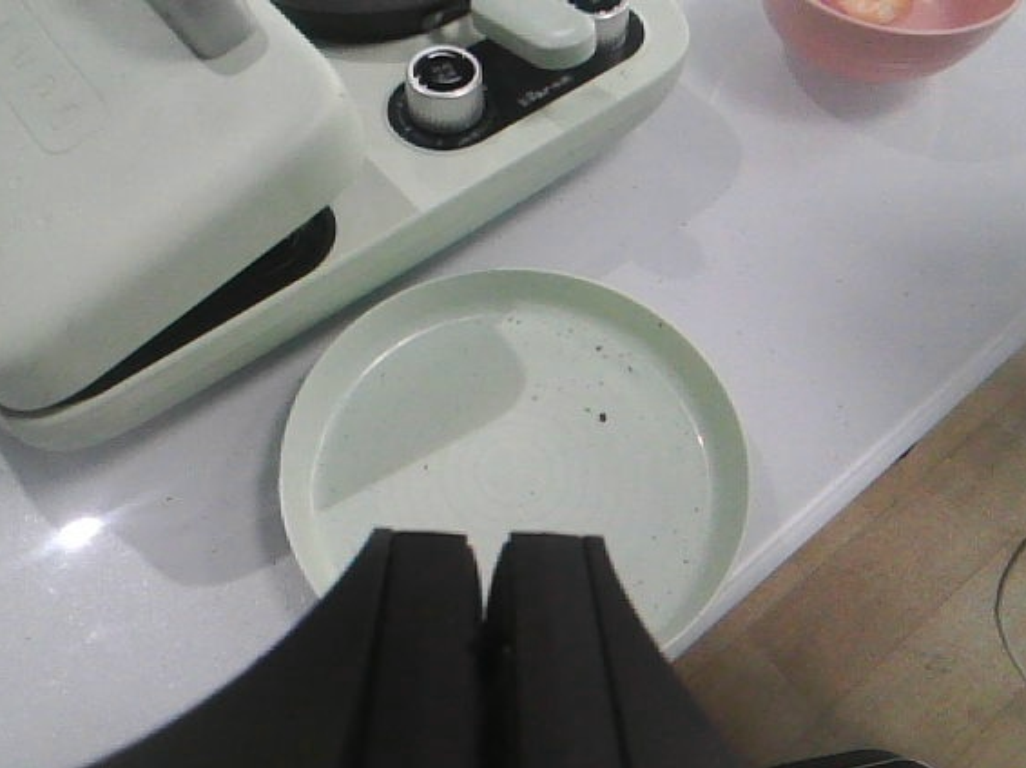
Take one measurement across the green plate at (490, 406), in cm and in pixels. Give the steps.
Actual size ≈ 18.4 cm
Edge pixels: (292, 412), (746, 479)
Size in pixels = √((746 - 292)² + (479 - 412)²) = 459 px
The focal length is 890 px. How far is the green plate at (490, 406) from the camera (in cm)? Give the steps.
Depth = focal length × actual size / size in pixels = 890 × 18.4 / 459 = 35.7 cm
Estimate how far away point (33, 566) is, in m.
0.351
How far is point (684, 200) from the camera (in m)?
0.448
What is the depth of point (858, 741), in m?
1.040
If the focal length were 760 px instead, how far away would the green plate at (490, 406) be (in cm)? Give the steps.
Depth = focal length × actual size / size in pixels = 760 × 18.4 / 459 = 30.5 cm
